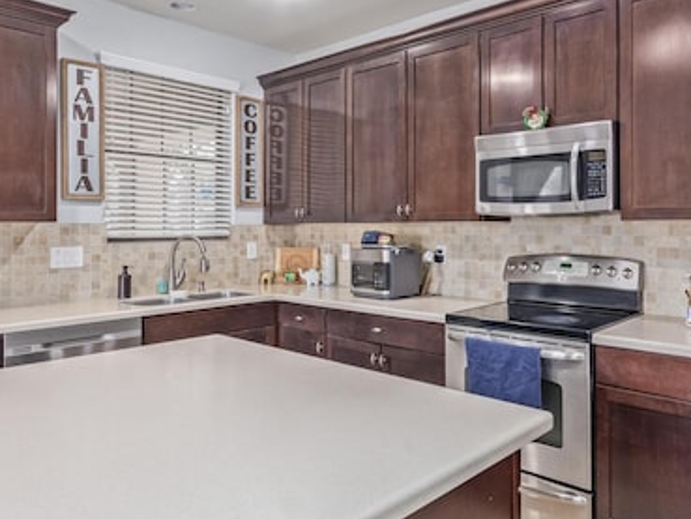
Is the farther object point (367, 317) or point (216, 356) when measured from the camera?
point (367, 317)

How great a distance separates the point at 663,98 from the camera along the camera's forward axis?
7.74 ft

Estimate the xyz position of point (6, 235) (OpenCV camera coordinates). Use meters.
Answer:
(-1.79, -0.15, 3.39)

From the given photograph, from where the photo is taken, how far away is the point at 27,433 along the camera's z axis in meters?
1.31

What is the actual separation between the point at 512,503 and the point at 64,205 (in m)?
3.11

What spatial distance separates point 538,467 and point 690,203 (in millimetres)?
1322

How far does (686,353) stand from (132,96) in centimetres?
340

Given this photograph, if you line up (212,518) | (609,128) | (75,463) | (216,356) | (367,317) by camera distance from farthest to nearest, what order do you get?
1. (367,317)
2. (609,128)
3. (216,356)
4. (75,463)
5. (212,518)

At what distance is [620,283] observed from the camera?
2825mm

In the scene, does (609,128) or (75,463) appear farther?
(609,128)

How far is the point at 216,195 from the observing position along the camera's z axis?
4.28 m

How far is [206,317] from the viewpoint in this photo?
3538 millimetres

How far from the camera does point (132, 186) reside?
3853 millimetres

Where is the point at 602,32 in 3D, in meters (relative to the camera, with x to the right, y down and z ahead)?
(1.20, -1.06, 2.55)

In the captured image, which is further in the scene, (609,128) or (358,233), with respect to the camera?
(358,233)

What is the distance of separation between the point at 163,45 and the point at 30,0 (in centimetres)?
92

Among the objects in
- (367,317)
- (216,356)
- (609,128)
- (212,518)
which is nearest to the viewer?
(212,518)

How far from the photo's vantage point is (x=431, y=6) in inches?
139

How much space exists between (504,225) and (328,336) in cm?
124

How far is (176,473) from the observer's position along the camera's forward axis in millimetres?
1067

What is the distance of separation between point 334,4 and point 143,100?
1361mm

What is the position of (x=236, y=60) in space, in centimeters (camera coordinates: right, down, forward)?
(-78, -146, 434)

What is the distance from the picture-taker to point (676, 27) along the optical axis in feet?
7.52
